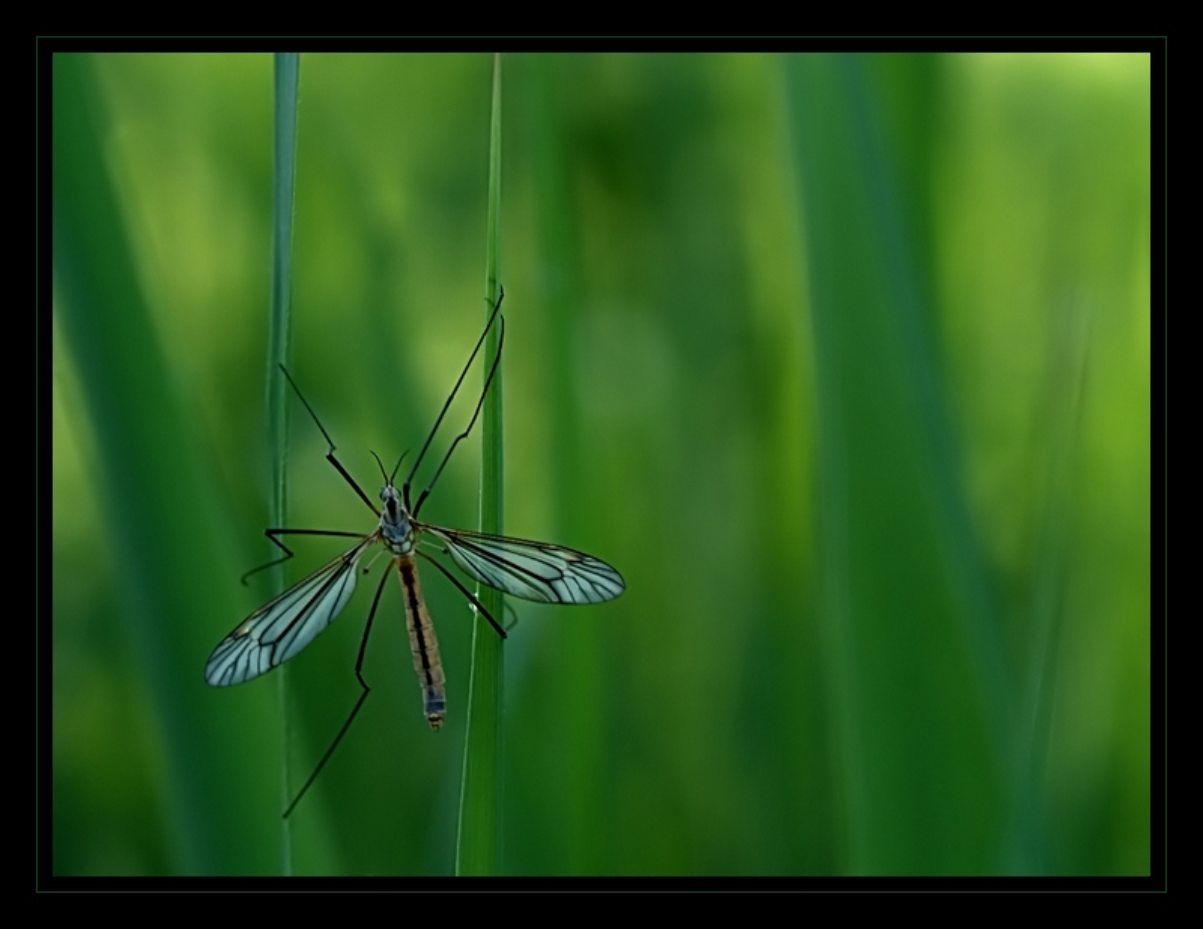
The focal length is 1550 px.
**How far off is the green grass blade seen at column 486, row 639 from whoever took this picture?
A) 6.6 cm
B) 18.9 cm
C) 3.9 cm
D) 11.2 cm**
D

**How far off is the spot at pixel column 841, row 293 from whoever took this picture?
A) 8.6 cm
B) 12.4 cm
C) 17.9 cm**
B

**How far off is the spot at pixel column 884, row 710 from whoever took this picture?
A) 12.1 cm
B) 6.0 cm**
A

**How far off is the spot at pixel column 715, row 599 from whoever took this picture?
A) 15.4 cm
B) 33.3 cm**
A

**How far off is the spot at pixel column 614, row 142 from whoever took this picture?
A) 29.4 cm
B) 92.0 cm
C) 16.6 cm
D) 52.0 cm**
C

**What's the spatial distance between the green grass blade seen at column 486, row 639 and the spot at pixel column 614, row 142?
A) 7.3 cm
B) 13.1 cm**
A

